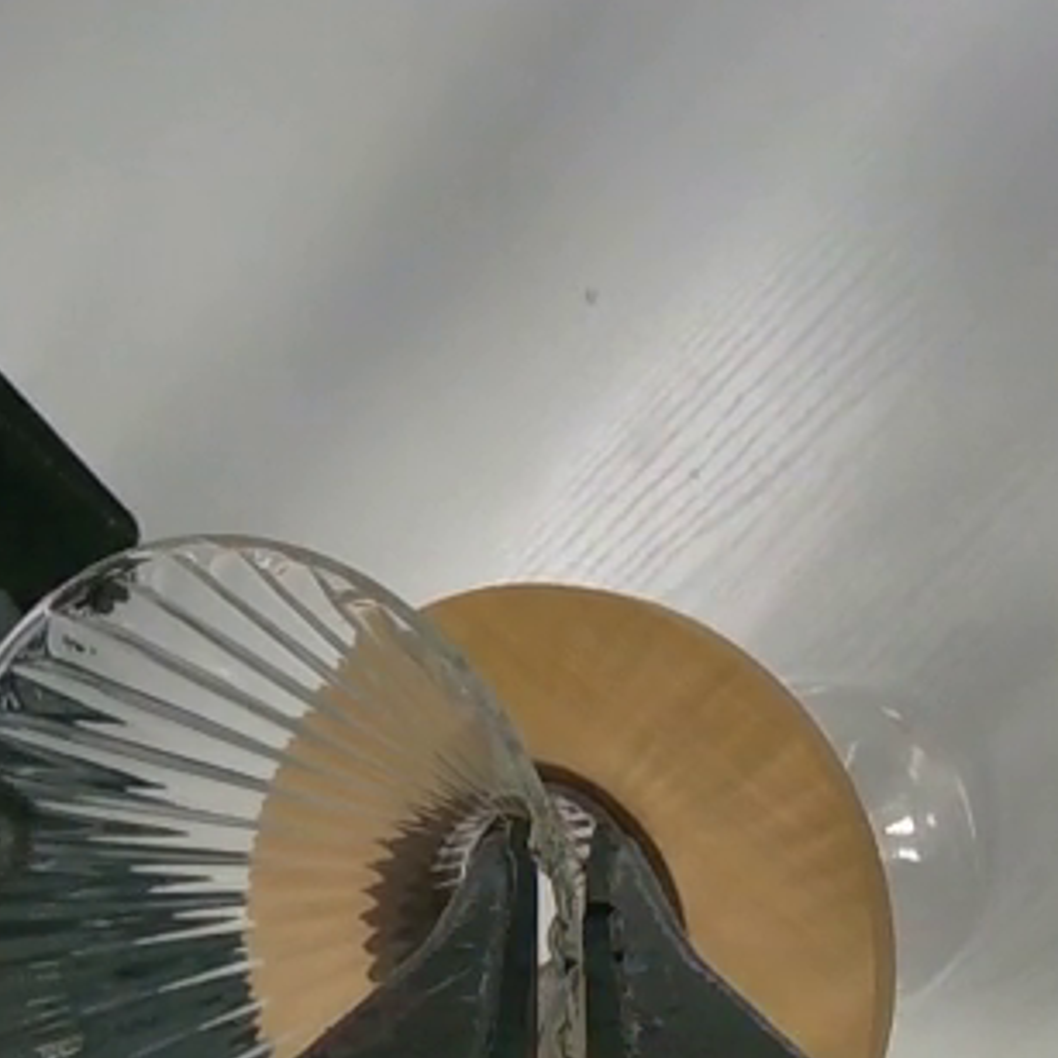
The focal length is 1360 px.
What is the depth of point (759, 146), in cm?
35.7
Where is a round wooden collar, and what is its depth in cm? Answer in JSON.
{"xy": [642, 704], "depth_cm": 21.1}
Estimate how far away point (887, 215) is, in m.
0.341
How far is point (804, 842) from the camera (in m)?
0.200
